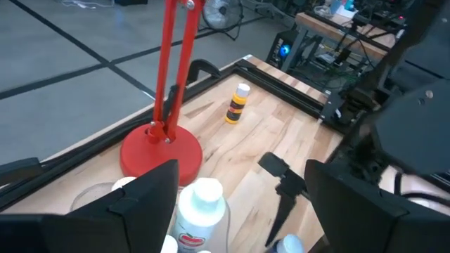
Using a camera frame where z increases straight out from the lens, is the z value of the white cap seen at (242,91) larger than that of the white bottle seen at (202,206)?
yes
A caption banner slides in from one edge of the photo. From which edge, bottom or top, must it come to cover the white cap seen at (242,91) before the white bottle seen at (202,206)?
top
